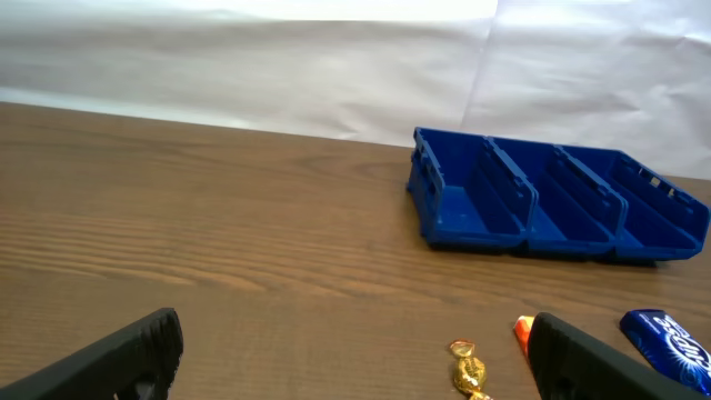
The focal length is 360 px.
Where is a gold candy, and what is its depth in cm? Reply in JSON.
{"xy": [470, 371], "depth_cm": 26.2}
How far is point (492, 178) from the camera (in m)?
0.434
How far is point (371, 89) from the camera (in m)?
0.562
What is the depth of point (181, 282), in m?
0.312
